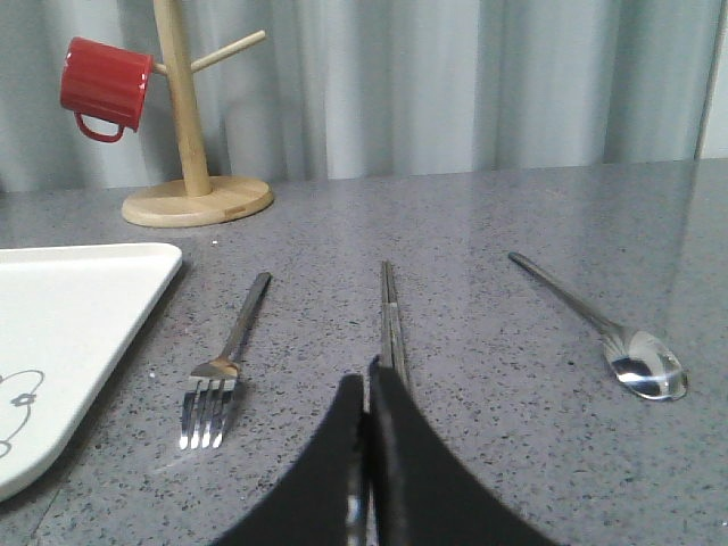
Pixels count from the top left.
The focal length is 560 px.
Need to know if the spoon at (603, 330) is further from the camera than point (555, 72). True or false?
False.
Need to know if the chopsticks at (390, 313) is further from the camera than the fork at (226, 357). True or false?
True.
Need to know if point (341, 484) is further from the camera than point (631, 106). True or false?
False.
